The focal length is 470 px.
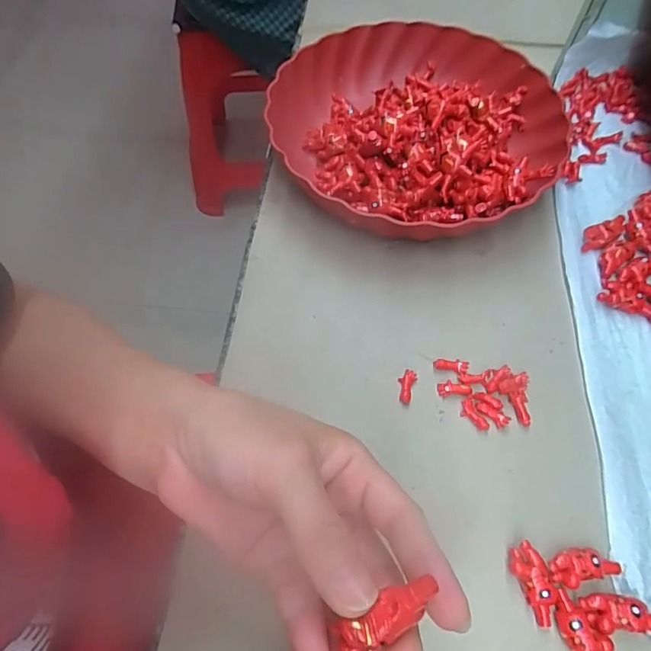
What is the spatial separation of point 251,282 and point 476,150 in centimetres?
19.7

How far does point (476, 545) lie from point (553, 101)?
35.9 cm

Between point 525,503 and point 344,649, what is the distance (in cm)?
17.5

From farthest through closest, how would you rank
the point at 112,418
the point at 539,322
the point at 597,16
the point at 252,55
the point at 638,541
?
the point at 252,55 → the point at 597,16 → the point at 539,322 → the point at 638,541 → the point at 112,418

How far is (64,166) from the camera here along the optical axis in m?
1.665

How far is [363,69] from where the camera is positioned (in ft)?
1.495

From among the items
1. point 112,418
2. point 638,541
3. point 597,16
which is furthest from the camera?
point 597,16

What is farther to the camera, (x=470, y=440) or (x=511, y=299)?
(x=511, y=299)

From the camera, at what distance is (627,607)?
250mm

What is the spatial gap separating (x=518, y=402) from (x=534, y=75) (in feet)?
0.957

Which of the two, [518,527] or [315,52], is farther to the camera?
[315,52]

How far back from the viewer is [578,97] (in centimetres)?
43.1

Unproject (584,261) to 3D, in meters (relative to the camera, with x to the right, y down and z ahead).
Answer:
(0.200, -0.049, 0.362)

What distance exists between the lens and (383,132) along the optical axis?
359 millimetres

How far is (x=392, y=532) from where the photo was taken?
183mm

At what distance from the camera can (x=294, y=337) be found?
344 mm

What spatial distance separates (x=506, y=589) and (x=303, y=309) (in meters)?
0.219

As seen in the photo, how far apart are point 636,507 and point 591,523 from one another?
1.12 inches

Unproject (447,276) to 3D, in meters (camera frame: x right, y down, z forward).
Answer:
(0.095, -0.038, 0.365)

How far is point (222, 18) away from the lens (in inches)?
32.82

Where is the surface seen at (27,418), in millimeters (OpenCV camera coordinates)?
(-161, 50, 253)

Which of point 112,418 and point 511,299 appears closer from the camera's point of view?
point 112,418

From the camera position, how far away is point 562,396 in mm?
323
